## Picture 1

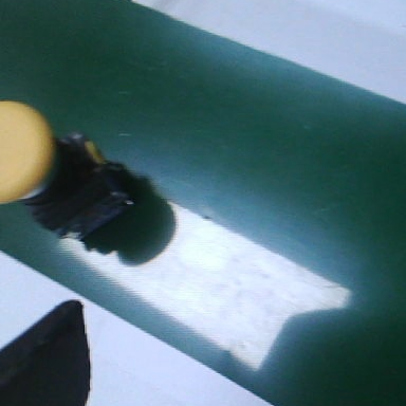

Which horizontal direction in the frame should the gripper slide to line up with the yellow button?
left

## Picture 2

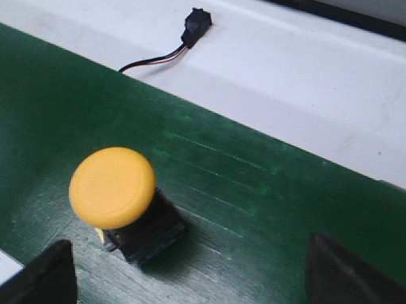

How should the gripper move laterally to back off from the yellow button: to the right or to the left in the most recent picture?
right

